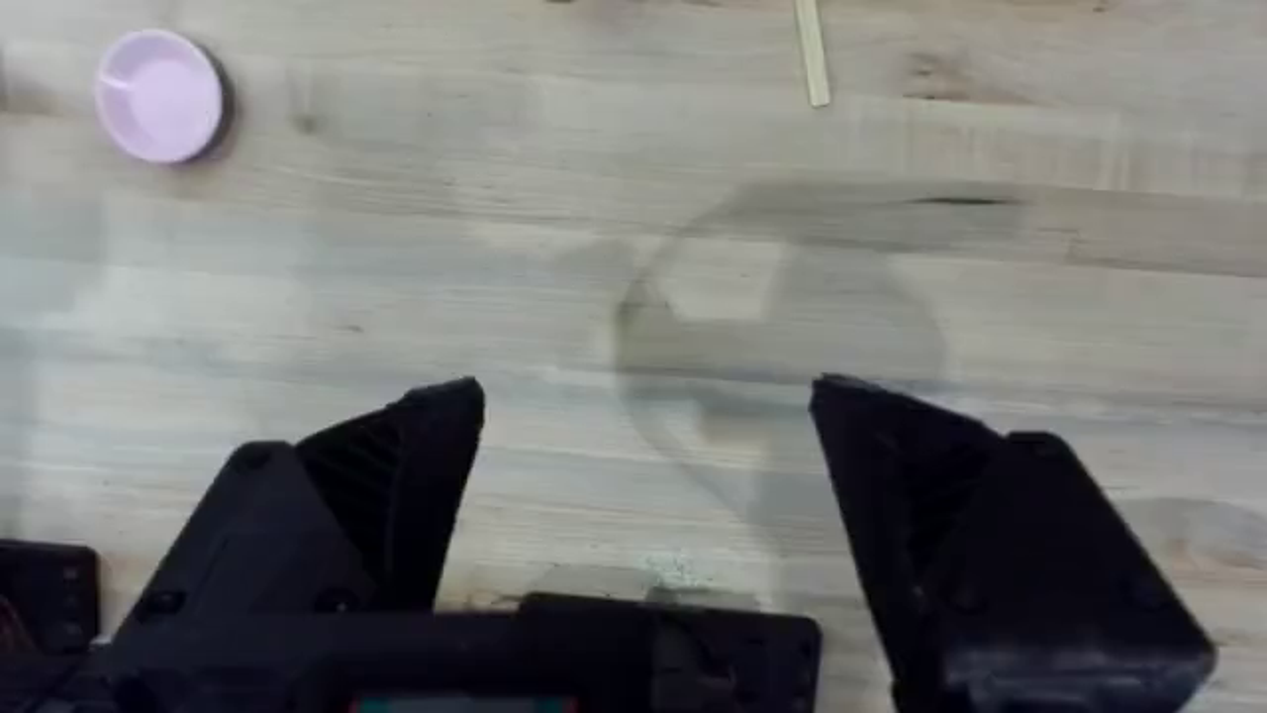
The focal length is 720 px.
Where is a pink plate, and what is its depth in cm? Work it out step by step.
Pixel: (161, 92)
Opposite edges: (96, 97), (222, 97)
Apparent size = 222 − 96 = 126 px
Actual size ≈ 8.0 cm
Distance = focal length × actual size / apparent size = 720 × 8.0 / 126 = 45.7 cm
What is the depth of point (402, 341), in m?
0.470
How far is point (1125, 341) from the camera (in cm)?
44.8
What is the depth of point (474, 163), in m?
0.452
